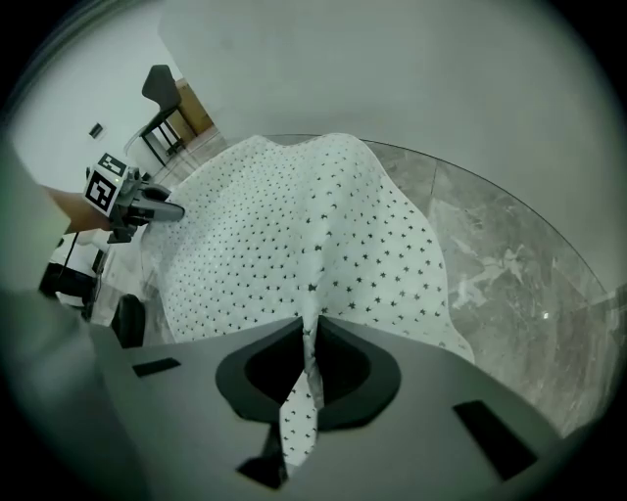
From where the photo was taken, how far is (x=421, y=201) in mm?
163

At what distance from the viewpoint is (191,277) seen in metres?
0.174

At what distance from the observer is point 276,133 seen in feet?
1.155

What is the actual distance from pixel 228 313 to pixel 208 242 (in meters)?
0.118

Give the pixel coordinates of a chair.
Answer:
(162, 99)

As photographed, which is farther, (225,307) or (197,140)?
(197,140)

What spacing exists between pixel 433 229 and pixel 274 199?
203mm

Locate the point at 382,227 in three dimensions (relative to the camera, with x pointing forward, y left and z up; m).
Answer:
(0.144, -0.067, 0.020)

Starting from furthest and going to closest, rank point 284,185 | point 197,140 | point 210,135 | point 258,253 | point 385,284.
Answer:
point 197,140 > point 210,135 > point 284,185 > point 258,253 > point 385,284

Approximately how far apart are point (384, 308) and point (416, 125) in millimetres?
266

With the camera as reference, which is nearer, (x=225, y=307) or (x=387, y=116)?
(x=225, y=307)

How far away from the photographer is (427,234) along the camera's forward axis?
0.135 metres

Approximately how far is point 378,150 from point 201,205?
1.103 ft

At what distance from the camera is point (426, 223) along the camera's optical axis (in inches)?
5.55

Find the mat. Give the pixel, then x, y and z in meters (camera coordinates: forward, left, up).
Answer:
(293, 226), at (0.164, 0.027, 0.023)

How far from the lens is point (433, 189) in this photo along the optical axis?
0.167m

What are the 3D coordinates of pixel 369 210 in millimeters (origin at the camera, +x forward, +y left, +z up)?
(147, -55, 37)

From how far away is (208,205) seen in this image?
23.0 cm

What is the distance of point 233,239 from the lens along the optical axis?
7.21 inches
